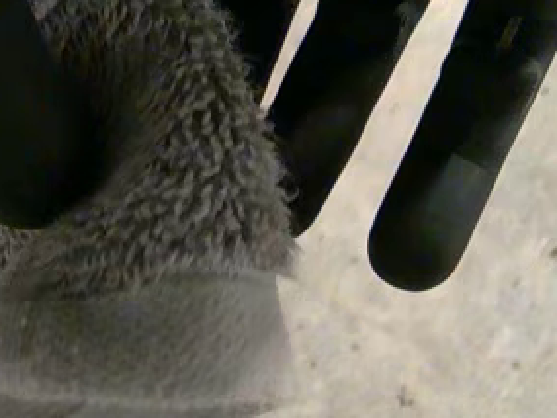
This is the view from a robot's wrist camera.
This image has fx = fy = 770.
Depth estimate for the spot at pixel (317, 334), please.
About 53.4 cm.
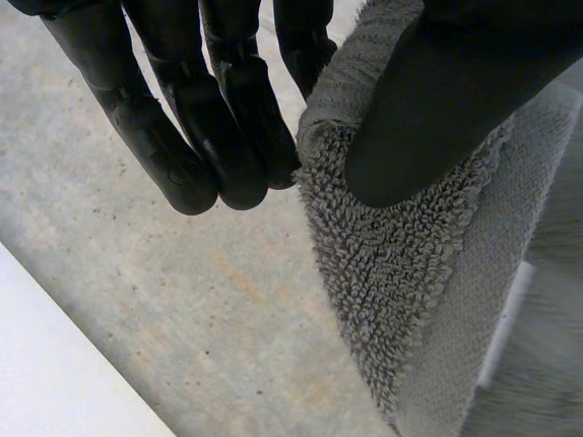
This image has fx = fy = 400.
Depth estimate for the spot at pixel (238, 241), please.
About 57.8 cm.
